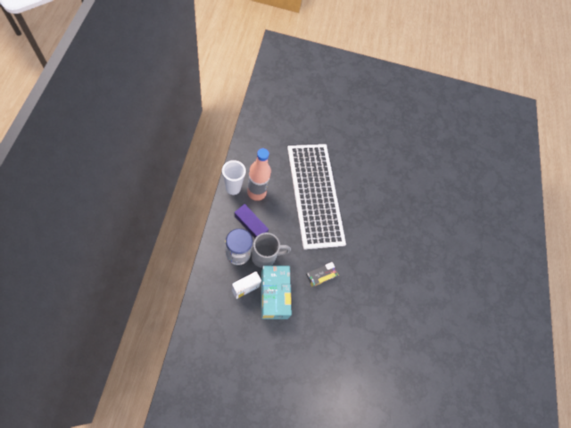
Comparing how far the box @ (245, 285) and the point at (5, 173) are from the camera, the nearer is the point at (5, 173).
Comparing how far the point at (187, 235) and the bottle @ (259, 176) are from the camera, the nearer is the bottle @ (259, 176).
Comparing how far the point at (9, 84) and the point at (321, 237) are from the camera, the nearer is the point at (321, 237).
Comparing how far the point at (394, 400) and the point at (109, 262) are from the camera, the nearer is the point at (394, 400).
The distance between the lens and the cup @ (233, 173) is 1.27 meters.
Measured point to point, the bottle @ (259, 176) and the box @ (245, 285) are 0.31 meters apart.
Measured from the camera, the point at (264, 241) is 1.21 meters away.
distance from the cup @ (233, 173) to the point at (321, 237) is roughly 0.33 meters
